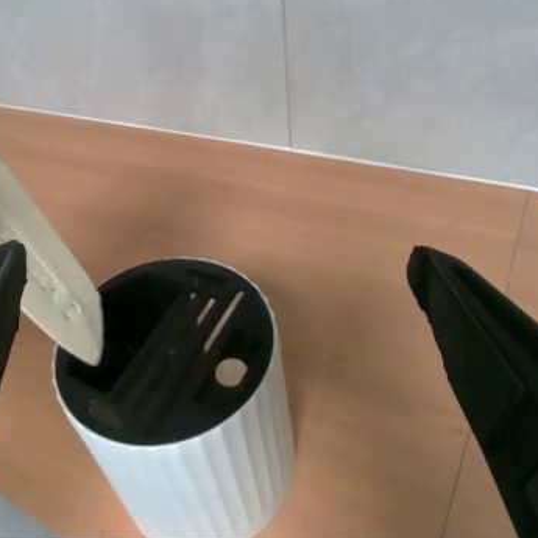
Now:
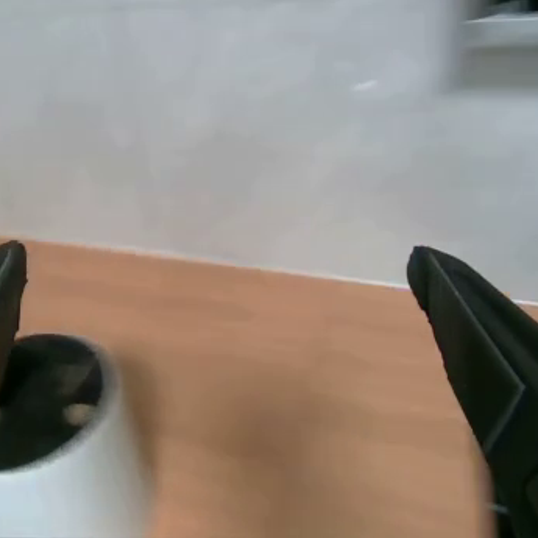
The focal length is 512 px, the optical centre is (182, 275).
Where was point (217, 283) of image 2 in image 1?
[374, 192]
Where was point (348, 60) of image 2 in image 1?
out of view
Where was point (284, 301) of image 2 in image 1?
[463, 222]
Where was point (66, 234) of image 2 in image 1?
[192, 126]
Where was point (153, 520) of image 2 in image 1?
[293, 473]
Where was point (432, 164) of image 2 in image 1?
out of view
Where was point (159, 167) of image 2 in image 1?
[316, 42]
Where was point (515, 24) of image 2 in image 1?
out of view
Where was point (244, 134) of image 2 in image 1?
out of view
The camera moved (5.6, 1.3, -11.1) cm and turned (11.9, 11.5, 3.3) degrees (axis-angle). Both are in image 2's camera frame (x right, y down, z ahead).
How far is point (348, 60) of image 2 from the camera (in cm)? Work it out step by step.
Match in image 1: out of view, so can't triangulate
Depth by eye ≈ 62.8 cm
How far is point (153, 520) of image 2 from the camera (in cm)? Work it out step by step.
Match in image 1: (293, 473)
Lens distortion: small
With the camera's turn undone = (293, 473) rotated by (-11.9, -11.5, -3.3) degrees = (210, 596)
Parallax in y = 596 - 520 = 76 px
Pixels from centre = 596 - 275 = 321 px
Depth = (focal length * move down - pixels from centre * move ahead) / parallax = (512 * 1.3 - 321 * (-11.1)) / 76 = (665.6 - (-3563.1)) / 76 = 4228.7 / 76 = 55.6 cm
